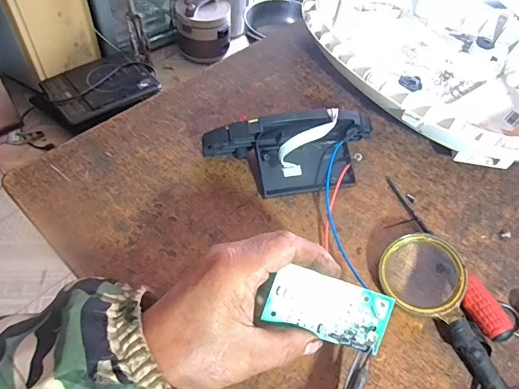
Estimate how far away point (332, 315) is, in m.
0.288
